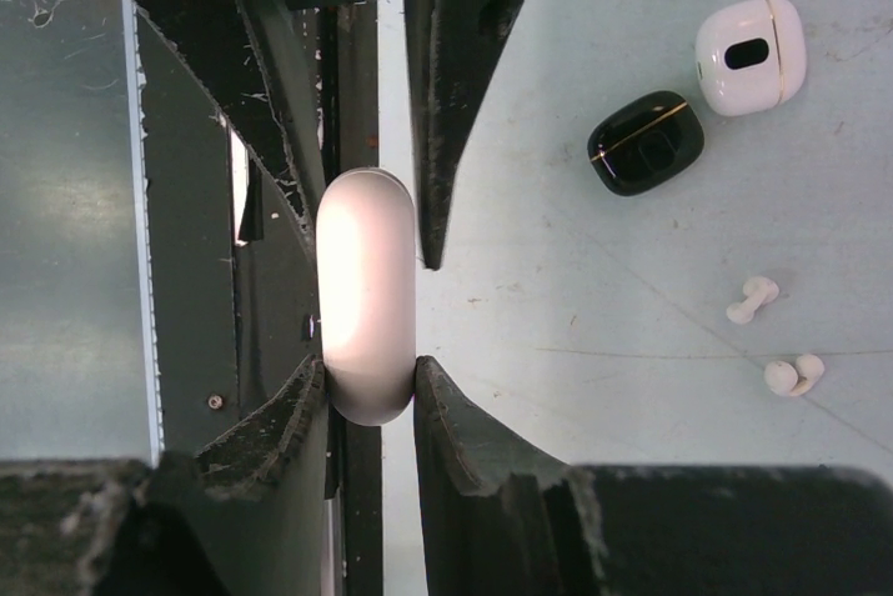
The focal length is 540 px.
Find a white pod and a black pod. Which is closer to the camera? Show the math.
White pod: pixel (364, 230), depth ≈ 12.1 cm
Black pod: pixel (647, 143), depth ≈ 27.3 cm
Comparison: 12.1 < 27.3
Closer: white pod
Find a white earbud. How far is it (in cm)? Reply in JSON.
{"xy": [761, 290], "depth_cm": 27.6}
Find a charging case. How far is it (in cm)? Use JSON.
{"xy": [749, 36], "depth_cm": 25.8}
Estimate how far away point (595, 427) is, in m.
0.318
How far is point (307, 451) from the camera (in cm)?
9.0
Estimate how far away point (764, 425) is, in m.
0.300
